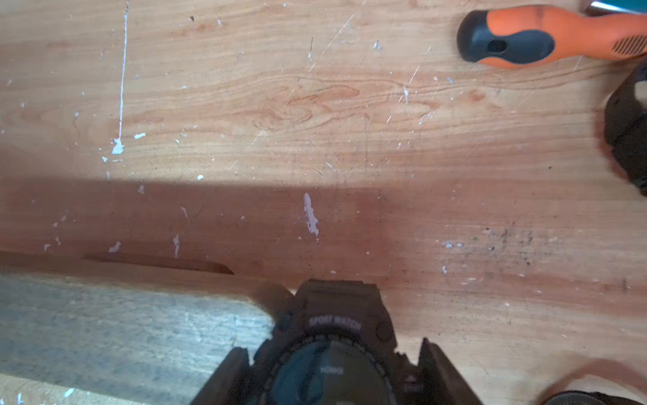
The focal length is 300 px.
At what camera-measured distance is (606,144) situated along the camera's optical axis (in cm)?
17.6

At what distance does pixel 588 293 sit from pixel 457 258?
0.236 feet

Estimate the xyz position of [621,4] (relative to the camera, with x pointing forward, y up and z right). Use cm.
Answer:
(17.6, 11.6, 18.7)

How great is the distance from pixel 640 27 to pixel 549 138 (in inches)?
2.84

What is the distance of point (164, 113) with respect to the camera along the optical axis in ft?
0.82

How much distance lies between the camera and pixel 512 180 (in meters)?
0.18

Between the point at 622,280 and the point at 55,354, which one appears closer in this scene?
the point at 55,354

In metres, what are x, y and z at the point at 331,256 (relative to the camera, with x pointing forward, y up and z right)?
(0.202, -0.033, 0.006)

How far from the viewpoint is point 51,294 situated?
13.8 cm

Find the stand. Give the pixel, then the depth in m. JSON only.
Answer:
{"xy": [77, 323], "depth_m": 0.135}

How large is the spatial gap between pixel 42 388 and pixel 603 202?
1.293 ft

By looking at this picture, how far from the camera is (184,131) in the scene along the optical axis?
24.4 cm

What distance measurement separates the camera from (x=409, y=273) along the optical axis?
0.19m

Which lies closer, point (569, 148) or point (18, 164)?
point (569, 148)

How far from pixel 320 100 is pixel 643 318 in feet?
0.75

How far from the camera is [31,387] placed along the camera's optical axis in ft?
0.77

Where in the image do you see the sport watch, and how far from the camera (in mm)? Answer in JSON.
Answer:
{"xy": [329, 399], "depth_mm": 74}

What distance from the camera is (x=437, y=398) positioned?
0.247ft

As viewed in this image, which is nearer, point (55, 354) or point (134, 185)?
point (55, 354)
